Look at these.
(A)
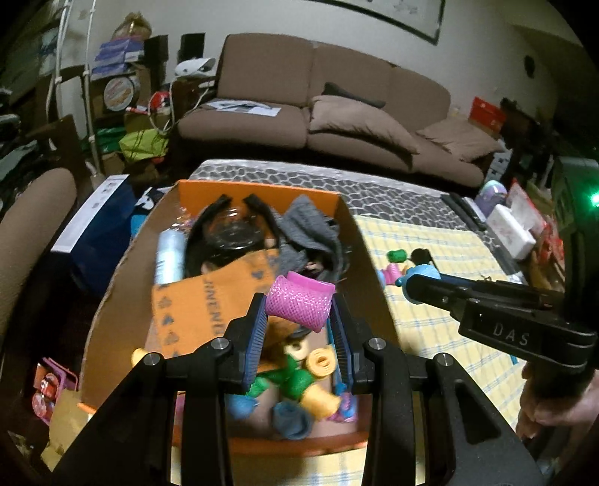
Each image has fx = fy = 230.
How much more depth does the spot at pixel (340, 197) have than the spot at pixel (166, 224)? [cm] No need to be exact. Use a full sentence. The extra depth of the spot at pixel (340, 197) over the spot at pixel (166, 224) is 5cm.
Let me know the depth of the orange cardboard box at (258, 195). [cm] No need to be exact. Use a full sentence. The orange cardboard box at (258, 195) is at a depth of 31cm.
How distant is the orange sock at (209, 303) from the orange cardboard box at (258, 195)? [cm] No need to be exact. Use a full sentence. The orange sock at (209, 303) lies at a distance from the orange cardboard box at (258, 195) of about 17cm.
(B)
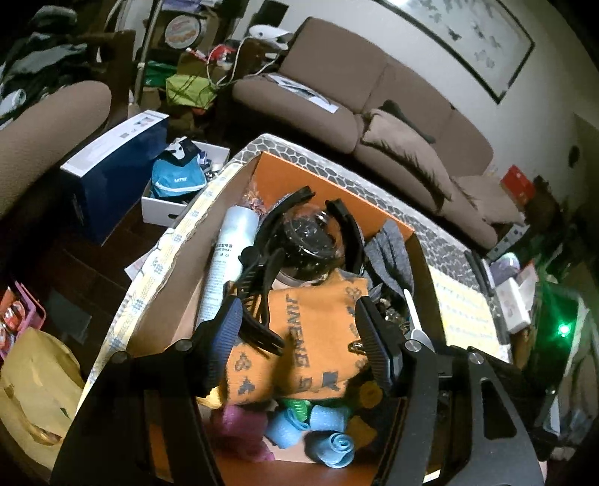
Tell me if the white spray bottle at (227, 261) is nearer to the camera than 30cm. yes
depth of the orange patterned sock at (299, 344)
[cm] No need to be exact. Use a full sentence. Measured from the camera, the orange patterned sock at (299, 344) is 17cm away.
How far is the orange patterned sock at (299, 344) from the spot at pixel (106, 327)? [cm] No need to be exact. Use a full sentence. The spot at pixel (106, 327) lies at a distance from the orange patterned sock at (299, 344) of about 53cm.
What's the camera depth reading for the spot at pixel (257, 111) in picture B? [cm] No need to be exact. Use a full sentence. The depth of the spot at pixel (257, 111) in picture B is 86cm.
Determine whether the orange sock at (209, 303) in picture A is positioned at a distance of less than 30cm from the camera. yes
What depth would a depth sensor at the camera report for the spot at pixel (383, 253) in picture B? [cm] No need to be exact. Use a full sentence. The picture puts the spot at pixel (383, 253) in picture B at a depth of 23cm.
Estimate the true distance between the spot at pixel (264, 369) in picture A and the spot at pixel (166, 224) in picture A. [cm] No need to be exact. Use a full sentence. The segment joining the spot at pixel (264, 369) in picture A and the spot at pixel (166, 224) in picture A has a length of 21cm.
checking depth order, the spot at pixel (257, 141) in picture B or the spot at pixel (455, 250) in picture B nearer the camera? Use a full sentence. Between the spot at pixel (257, 141) in picture B and the spot at pixel (455, 250) in picture B, the lens is nearest to the spot at pixel (257, 141) in picture B.
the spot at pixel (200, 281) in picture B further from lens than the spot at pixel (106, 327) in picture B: no
